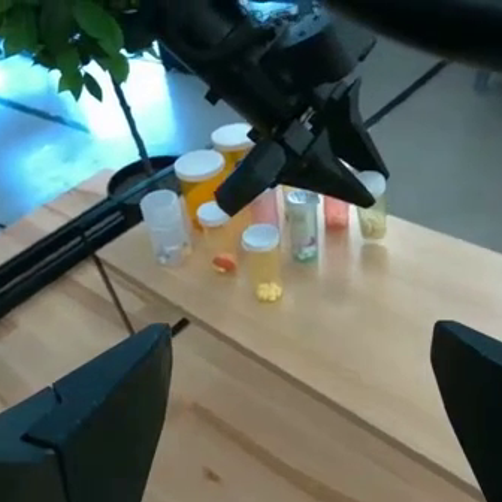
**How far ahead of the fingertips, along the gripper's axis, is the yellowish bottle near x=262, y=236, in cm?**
The yellowish bottle near x=262, y=236: 24.1 centimeters.

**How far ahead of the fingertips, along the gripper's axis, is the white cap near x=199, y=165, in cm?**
The white cap near x=199, y=165: 33.9 centimeters.

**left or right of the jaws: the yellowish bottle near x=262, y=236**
Going by the photo, left.

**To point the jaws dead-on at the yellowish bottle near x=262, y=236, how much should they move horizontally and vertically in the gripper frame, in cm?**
Go 1.5 centimeters to the left and 4.9 centimeters down.

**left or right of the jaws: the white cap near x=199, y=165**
I'm going with left.

